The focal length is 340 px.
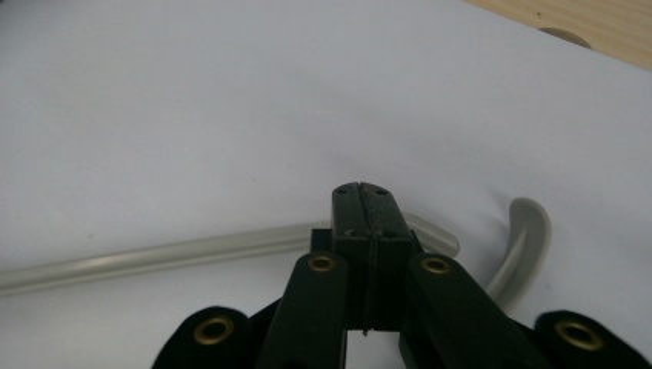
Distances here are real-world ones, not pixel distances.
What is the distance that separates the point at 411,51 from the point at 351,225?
0.156 metres

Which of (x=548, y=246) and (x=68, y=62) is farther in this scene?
(x=68, y=62)

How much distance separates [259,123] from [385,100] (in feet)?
0.237

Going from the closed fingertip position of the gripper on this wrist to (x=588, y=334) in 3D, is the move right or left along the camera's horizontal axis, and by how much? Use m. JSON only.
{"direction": "right", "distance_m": 0.036}

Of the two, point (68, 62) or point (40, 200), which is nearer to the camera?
point (40, 200)

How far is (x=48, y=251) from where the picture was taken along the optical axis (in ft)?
0.533

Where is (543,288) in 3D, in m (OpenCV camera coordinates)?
(0.095, 0.045, 0.144)

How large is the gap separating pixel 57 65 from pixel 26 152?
0.066m

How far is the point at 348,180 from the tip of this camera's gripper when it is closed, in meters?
0.058

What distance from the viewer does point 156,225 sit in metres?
0.165

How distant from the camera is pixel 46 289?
154 millimetres

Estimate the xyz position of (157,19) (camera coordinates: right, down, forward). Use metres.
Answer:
(-0.116, -0.114, 0.229)

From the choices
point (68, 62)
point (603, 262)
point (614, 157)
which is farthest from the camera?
point (68, 62)

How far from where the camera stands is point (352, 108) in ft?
0.617

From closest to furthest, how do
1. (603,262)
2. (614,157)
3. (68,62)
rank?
(603,262)
(614,157)
(68,62)

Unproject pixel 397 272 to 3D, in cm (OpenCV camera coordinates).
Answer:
(1.7, 2.1, 8.0)

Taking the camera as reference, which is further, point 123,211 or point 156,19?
point 156,19

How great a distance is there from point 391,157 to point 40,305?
0.589 feet

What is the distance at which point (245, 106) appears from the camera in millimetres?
193

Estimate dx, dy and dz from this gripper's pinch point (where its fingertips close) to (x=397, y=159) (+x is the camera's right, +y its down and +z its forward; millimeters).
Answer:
(29, -20, 61)

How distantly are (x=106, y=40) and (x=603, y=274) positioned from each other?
311mm

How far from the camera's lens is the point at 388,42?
0.679ft

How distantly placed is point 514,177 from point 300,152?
10.9cm

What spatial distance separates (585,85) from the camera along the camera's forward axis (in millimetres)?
187

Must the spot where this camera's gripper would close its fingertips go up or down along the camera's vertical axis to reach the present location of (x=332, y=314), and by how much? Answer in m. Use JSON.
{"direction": "down", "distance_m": 0.017}

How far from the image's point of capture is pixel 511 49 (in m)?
0.200

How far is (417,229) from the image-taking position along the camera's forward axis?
0.517 ft
